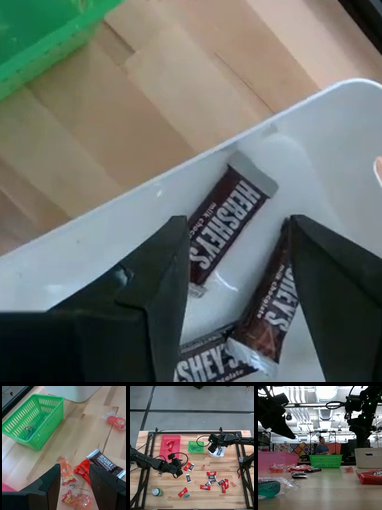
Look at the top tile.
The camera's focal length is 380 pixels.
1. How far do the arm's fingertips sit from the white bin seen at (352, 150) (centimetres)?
Estimated at 10.2 cm.
